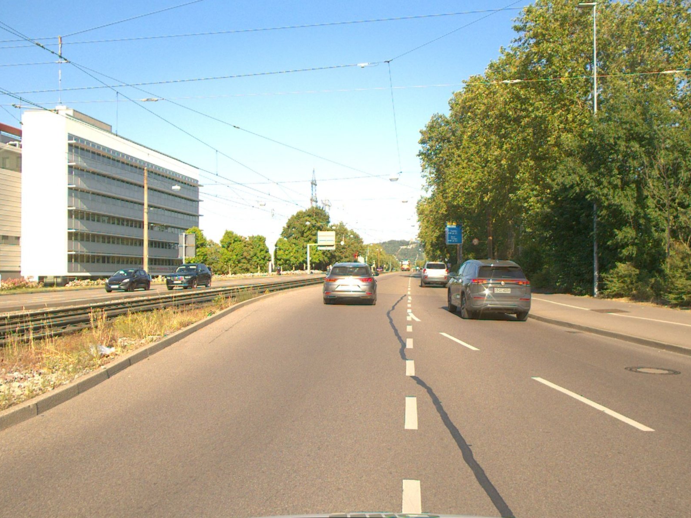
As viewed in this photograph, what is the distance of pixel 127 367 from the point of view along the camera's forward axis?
9429 millimetres

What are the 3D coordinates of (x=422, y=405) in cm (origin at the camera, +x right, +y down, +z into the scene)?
(82, 150, 745)

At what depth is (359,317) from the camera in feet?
61.6

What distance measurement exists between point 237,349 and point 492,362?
13.9 feet

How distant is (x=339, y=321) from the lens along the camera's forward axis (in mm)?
17743

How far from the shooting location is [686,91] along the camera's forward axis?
30310mm

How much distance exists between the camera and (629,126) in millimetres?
26051

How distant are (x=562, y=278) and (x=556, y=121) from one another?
285 inches

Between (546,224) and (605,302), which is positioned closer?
(605,302)

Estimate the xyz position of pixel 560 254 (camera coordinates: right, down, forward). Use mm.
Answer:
(10557, -225, 34188)

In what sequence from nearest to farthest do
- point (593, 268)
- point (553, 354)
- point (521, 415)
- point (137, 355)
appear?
point (521, 415), point (137, 355), point (553, 354), point (593, 268)

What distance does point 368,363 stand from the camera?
10.5 meters

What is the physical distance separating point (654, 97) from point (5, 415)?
26.1 meters

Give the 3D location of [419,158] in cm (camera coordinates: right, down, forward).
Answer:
(684, -882, 6431)

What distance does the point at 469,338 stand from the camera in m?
14.2

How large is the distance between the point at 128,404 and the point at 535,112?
2664 cm

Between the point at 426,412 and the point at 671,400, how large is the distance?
300cm

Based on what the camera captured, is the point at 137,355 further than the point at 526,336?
No

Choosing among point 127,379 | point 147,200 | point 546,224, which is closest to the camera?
point 127,379

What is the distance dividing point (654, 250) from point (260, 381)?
2207cm

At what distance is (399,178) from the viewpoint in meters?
52.4

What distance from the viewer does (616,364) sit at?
426 inches

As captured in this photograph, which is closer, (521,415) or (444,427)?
(444,427)
